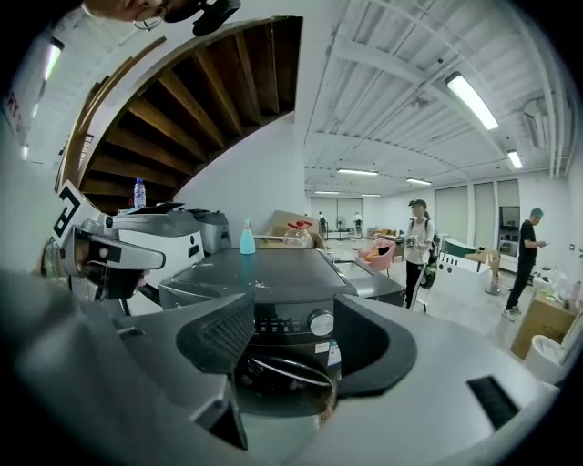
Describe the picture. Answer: A wide-angle view from a gripper shows a dark appliance with a silver dial, a wooden staircase overhead, and people standing in a large white room.
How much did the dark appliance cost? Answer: I can't tell from the photo.
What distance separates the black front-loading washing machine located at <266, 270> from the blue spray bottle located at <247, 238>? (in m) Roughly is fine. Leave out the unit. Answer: 0.3
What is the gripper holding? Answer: The gripper doesn't appear to be holding anything; its jaws are open.
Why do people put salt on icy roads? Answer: To help melt the ice.
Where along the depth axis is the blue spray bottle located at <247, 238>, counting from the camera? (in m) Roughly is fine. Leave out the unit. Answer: 0.7
